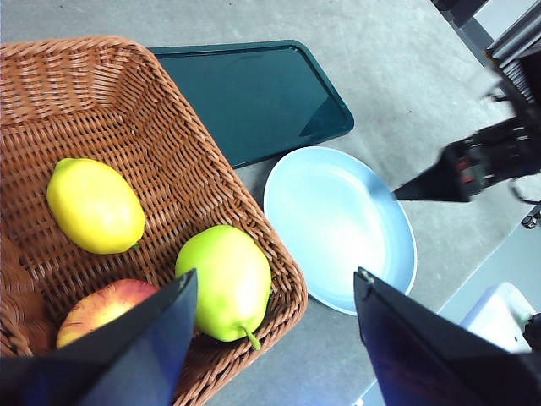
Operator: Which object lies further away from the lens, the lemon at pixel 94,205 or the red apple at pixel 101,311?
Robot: lemon
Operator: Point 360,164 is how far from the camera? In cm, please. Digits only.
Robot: 48.1
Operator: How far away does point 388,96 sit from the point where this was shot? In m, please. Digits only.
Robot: 0.630
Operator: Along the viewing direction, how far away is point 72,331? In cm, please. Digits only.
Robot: 21.6
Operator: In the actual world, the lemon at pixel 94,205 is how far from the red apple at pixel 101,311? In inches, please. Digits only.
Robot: 3.0
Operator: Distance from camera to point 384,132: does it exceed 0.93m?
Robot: no
